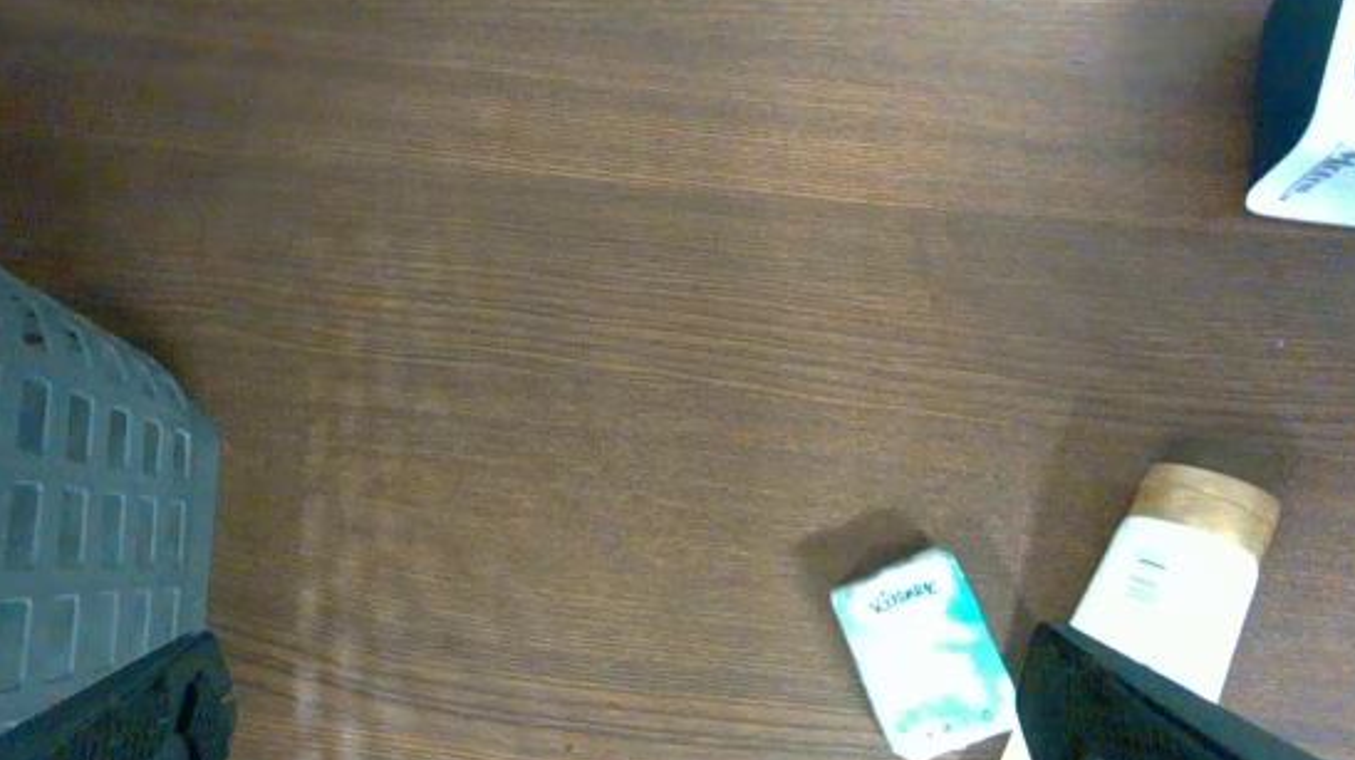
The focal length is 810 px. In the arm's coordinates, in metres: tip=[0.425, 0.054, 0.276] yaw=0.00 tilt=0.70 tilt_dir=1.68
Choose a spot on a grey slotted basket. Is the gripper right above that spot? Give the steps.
Grey slotted basket: pixel (26, 439)
Spot straight below the gripper: (680, 609)
Offset right in the image ≈ -0.209 m
Offset up in the image ≈ 0.053 m
Image right, in the arm's axes = (cos(yaw), sin(yaw)) = (cos(0.00), sin(0.00)) = (1.000, 0.000)
Image up, in the arm's axes = (-sin(yaw), cos(yaw)) = (0.000, 1.000)
Move = offset right · image right + offset up · image up = -0.209 · (1.000, 0.000) + 0.053 · (0.000, 1.000) = (-0.209, 0.053) m
Goal = tip + move = (0.425, 0.054) + (-0.209, 0.053) = (0.216, 0.107) m
Length of the move = √((-0.209)² + 0.053²) = 0.216 m
Lined up (within 0.02 m)? 0.216 ≥ 0.02, so no
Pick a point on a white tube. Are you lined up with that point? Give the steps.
White tube: pixel (1165, 600)
Spot straight below the gripper: (680, 609)
Offset right in the image ≈ 0.194 m
Offset up in the image ≈ 0.007 m
Image right, in the arm's axes = (cos(yaw), sin(yaw)) = (cos(0.00), sin(0.00)) = (1.000, 0.000)
Image up, in the arm's axes = (-sin(yaw), cos(yaw)) = (0.000, 1.000)
Move = offset right · image right + offset up · image up = 0.194 · (1.000, 0.000) + 0.007 · (0.000, 1.000) = (0.194, 0.007) m
Goal = tip + move = (0.425, 0.054) + (0.194, 0.007) = (0.619, 0.061) m
Length of the move = √(0.194² + 0.007²) = 0.194 m
Lined up (within 0.02 m)? 0.194 ≥ 0.02, so no
